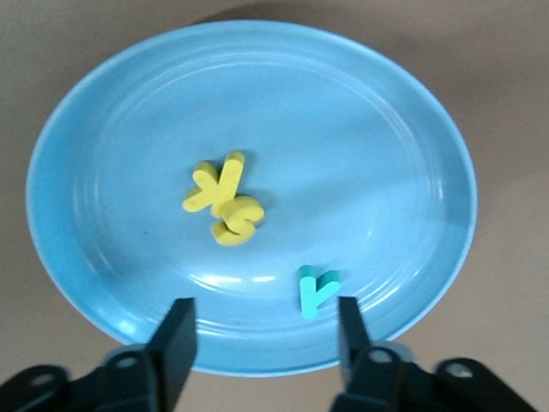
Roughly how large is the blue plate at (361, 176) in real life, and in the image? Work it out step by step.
Real size ≈ 18.8 cm
Opposite edges: (27, 198), (476, 198)
Size in the image = 476 - 27 = 449 px
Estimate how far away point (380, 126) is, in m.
0.184
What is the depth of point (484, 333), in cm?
27.2
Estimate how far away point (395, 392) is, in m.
0.101
